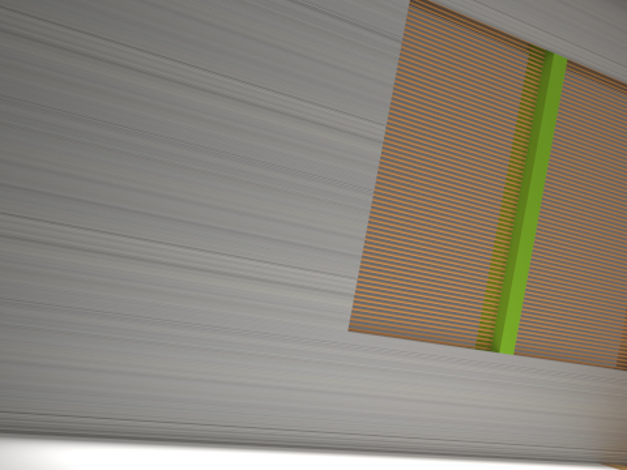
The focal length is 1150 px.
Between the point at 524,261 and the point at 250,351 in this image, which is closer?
the point at 250,351

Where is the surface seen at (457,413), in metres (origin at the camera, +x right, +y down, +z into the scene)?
(0.88, 1.09, 7.02)

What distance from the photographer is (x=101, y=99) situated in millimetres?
5374

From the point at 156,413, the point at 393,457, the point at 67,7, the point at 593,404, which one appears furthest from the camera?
the point at 593,404

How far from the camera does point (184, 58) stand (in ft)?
18.4

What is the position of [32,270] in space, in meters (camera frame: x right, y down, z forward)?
(-1.25, 0.16, 5.25)

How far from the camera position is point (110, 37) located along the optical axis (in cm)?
537

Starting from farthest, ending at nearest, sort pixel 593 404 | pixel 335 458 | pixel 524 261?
pixel 593 404
pixel 524 261
pixel 335 458

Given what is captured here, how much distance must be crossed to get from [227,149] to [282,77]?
50 centimetres

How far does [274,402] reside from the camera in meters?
6.15

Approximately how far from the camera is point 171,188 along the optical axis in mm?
5646

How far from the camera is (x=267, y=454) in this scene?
589 cm

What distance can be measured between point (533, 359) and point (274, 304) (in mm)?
2138

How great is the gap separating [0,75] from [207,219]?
4.08ft

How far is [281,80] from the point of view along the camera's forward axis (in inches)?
235

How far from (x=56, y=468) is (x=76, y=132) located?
5.02 ft

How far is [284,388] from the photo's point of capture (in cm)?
618

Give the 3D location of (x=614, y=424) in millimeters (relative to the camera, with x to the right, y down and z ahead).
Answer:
(2120, 1339, 8008)

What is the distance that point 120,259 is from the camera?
18.1 ft

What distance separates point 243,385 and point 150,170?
125cm

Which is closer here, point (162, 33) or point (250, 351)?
point (162, 33)

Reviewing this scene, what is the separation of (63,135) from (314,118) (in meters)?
1.42
